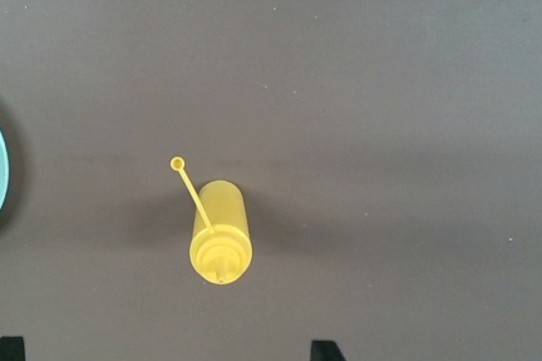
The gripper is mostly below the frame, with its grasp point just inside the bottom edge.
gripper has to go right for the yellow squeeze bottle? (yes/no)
yes
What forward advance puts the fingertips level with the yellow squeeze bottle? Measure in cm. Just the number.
19.0
